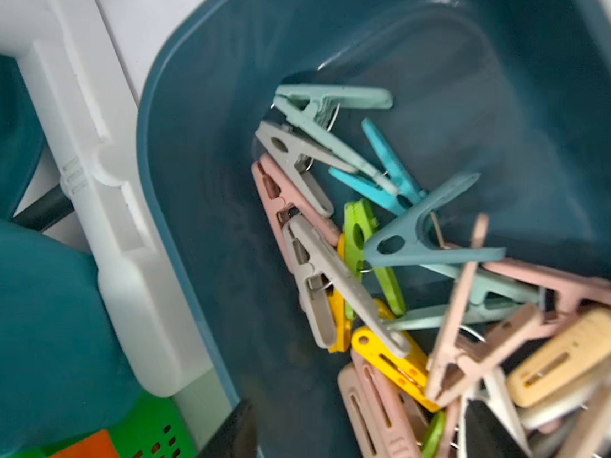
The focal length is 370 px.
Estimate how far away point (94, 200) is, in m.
0.186
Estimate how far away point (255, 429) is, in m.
0.083
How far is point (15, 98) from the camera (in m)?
0.236
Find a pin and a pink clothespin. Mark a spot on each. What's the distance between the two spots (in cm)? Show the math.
Pin: pixel (399, 245), depth ≈ 16.1 cm
Pink clothespin: pixel (572, 286), depth ≈ 14.5 cm
Gap across the image ≈ 6.8 cm
Depth gap = 16.1 - 14.5 = 1.6 cm
Distance = sqrt(gap across the image^2 + depth gap^2) = sqrt(6.8^2 + 1.6^2) = 7.0 cm
